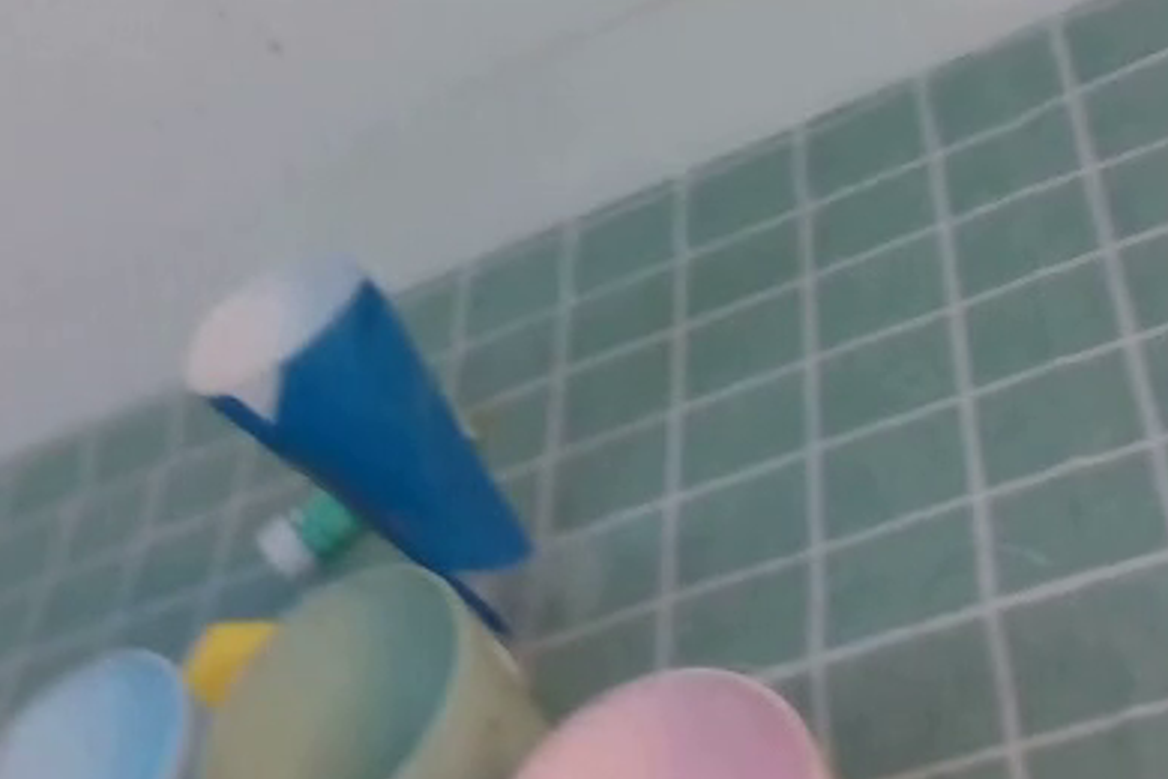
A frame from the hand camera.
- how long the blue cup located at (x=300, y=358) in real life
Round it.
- approx. 11 cm
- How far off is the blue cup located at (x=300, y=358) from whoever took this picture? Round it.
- approx. 47 cm
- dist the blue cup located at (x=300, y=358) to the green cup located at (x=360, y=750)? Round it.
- approx. 10 cm
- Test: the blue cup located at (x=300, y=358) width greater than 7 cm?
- no
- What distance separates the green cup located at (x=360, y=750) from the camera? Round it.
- approx. 46 cm
